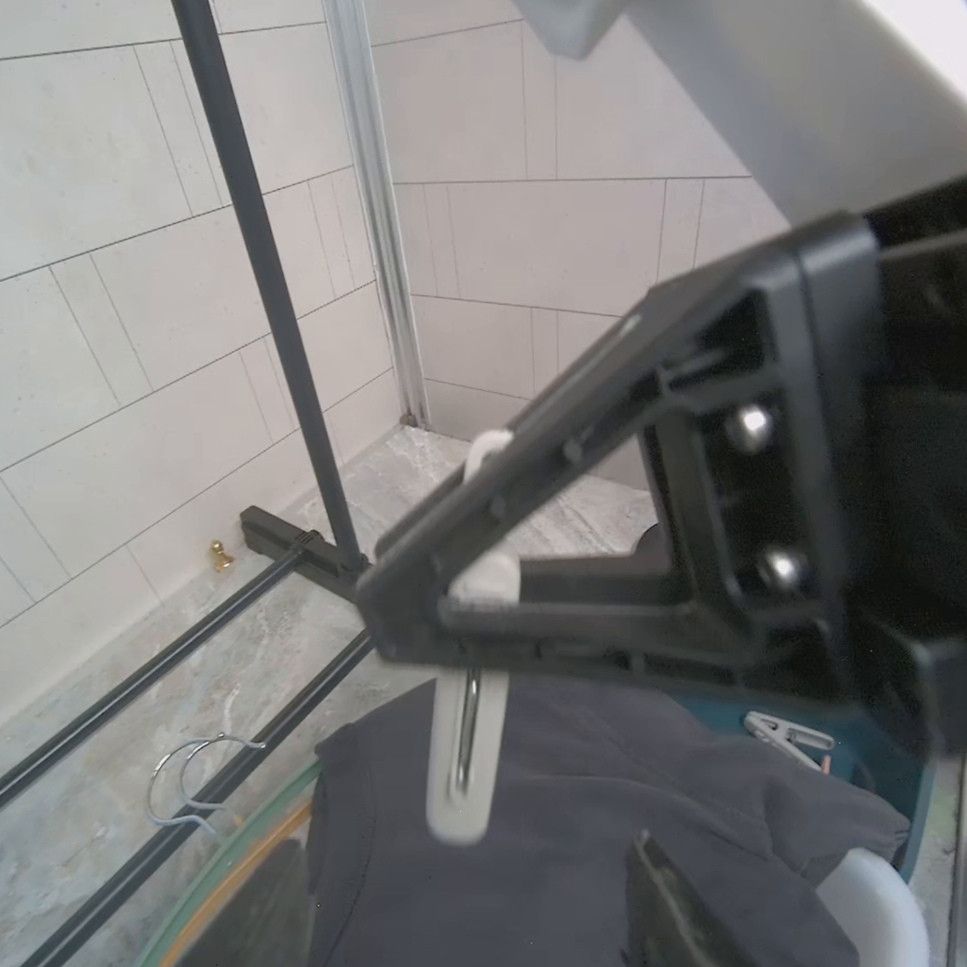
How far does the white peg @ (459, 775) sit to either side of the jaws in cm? Left by 0.3 centimetres
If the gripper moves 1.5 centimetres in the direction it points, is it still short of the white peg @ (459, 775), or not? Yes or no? Yes
